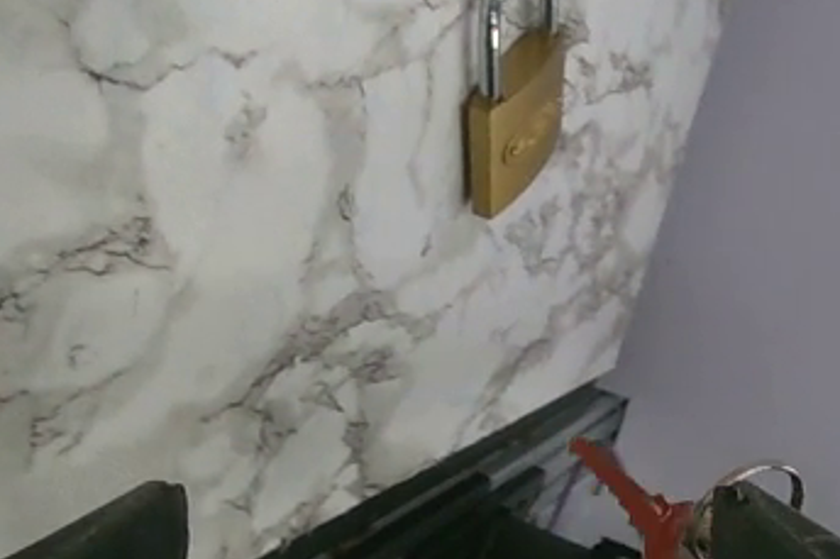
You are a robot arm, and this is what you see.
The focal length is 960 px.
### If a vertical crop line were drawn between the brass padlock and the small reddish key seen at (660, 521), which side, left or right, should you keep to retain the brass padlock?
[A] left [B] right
[A] left

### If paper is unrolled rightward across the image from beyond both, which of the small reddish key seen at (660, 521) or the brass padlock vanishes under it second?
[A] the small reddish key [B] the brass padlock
[A] the small reddish key

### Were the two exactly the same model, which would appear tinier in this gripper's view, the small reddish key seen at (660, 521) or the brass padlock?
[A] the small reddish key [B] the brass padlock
[B] the brass padlock

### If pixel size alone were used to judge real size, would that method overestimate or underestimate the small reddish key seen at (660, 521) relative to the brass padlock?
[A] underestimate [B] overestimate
[B] overestimate

